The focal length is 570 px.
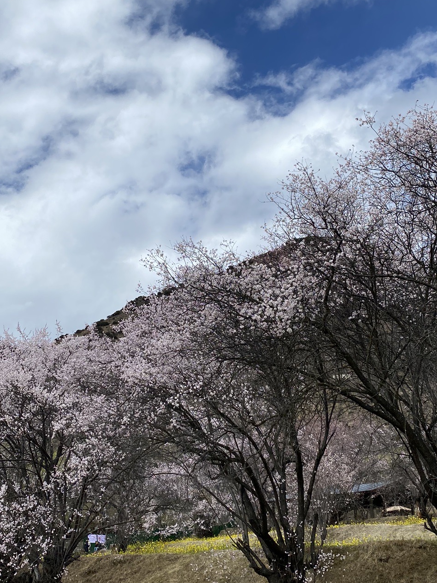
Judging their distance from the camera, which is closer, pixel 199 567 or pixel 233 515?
pixel 233 515

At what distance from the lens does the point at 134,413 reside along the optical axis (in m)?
13.3

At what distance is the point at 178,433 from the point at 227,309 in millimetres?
3467

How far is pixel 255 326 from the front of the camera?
9920 millimetres

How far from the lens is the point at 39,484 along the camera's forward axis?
16498mm

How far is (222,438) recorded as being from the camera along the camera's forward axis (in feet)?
48.5

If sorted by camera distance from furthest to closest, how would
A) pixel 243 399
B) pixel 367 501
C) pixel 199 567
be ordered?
pixel 367 501 → pixel 199 567 → pixel 243 399

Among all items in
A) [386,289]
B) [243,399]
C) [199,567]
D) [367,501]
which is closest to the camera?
[386,289]

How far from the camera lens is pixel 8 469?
58.2 ft

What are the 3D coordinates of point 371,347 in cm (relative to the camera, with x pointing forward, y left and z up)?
(933, -244, -88)

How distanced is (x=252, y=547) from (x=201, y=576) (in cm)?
169

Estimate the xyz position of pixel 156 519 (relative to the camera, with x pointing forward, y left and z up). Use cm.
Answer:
(2565, 273, -1003)

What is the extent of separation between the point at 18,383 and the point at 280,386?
872 centimetres

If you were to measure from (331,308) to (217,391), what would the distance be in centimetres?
301

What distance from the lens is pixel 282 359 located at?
10.3 m

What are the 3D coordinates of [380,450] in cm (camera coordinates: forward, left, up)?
(1326, -365, -358)

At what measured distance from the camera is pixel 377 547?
48.0ft

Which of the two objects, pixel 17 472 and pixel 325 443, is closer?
pixel 325 443

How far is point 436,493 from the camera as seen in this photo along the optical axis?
9.63 m

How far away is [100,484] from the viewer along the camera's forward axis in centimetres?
1647

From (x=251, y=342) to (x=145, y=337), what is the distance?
28.2ft

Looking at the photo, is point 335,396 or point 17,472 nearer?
point 335,396

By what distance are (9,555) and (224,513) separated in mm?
10100
